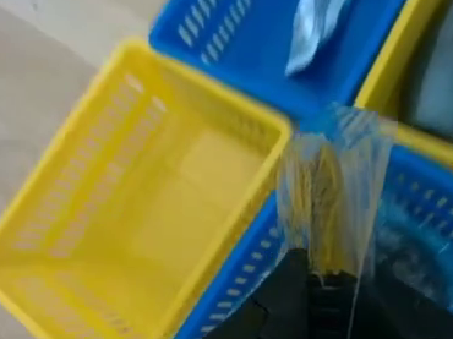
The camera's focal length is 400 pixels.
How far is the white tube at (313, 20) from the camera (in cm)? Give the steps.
Physical span ≈ 2.5 cm
Opposite edges: (295, 12), (334, 30)
Apparent span = √((334 − 295)² + (30 − 12)²) = 43 px
Distance from the camera = focal length × physical span ÷ apparent span = 400 × 2.5 ÷ 43 = 23.3 cm
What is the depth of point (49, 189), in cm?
22.1
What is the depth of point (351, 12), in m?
0.25
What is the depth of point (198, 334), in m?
0.18
